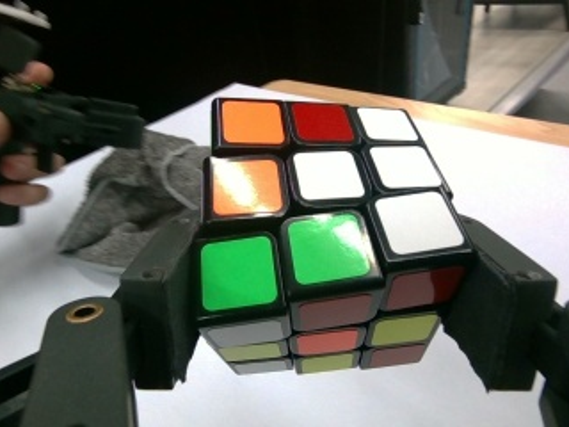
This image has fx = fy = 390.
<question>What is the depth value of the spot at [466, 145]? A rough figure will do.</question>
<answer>40 cm, roughly.</answer>
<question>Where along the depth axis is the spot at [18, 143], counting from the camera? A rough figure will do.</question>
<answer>Roughly 28 cm from the viewpoint.</answer>
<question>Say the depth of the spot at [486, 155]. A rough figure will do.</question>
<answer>Close to 37 cm.</answer>
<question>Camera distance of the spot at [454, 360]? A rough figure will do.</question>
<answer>Roughly 22 cm.</answer>
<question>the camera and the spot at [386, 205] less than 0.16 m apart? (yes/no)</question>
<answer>Yes.</answer>
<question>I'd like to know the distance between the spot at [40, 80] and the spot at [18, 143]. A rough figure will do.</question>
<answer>About 6 cm apart.</answer>
